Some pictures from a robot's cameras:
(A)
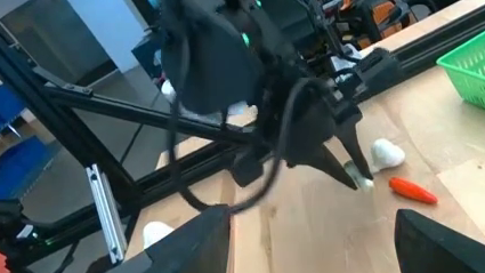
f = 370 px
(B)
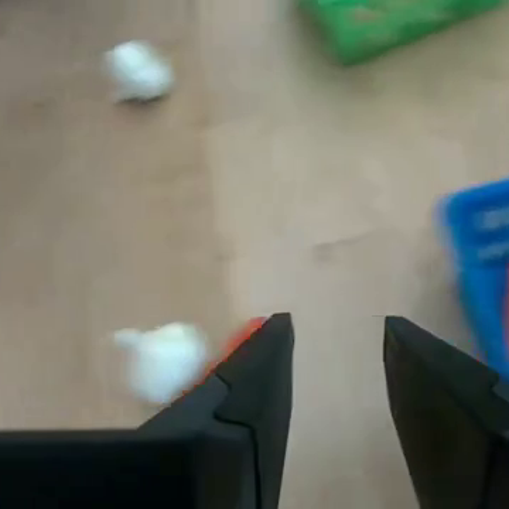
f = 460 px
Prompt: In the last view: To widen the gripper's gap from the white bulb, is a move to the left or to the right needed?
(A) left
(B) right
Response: B

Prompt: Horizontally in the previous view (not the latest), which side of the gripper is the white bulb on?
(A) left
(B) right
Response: B

